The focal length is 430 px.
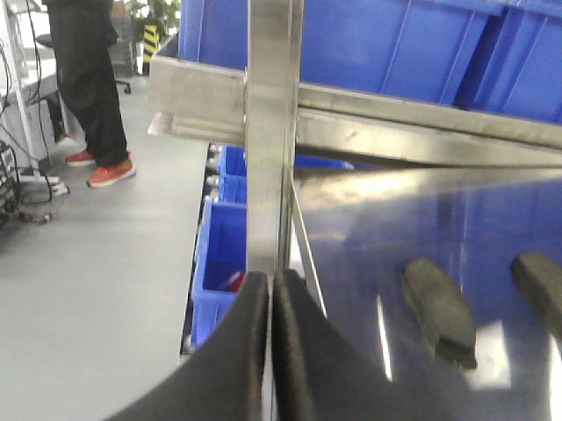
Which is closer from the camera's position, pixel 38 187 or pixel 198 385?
pixel 198 385

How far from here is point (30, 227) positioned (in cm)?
184.5

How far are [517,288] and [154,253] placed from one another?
1519mm

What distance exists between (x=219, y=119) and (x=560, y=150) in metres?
0.533

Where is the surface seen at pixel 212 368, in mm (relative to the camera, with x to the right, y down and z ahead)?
(-10, 30, 72)

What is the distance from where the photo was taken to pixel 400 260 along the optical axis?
0.406m

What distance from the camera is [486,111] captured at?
27.03 inches

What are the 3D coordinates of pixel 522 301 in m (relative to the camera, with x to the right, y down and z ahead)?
(0.206, 0.090, 0.357)

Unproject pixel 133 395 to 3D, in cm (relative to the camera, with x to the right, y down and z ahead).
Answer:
(-36.3, 54.1, 115.1)

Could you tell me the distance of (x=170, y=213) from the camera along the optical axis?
2021 millimetres

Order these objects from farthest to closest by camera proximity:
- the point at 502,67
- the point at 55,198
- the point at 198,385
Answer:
the point at 55,198, the point at 502,67, the point at 198,385

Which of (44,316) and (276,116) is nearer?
(276,116)

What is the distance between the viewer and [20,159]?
79.16 inches

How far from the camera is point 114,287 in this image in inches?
60.26

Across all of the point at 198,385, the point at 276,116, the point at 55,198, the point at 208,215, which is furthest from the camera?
the point at 55,198

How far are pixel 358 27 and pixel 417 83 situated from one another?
5.35 inches

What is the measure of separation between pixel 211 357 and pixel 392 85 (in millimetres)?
679

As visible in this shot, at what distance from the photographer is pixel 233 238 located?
1104 mm

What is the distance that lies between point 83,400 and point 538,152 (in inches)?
45.99

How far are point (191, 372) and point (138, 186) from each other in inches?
89.05

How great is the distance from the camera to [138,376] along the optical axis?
3.946 ft

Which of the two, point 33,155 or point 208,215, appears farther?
point 33,155

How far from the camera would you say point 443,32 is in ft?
2.147
